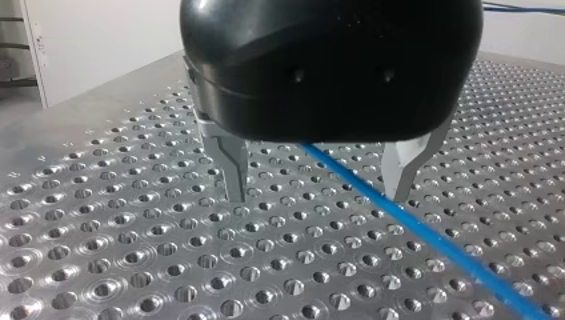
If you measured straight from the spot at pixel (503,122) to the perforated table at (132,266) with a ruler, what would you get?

about 13.5 inches

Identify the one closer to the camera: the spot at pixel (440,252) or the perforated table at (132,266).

the perforated table at (132,266)

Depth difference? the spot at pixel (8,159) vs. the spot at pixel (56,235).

about 1.9 inches

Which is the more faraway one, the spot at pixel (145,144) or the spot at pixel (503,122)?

the spot at pixel (503,122)

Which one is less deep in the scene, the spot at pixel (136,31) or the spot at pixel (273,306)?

the spot at pixel (273,306)

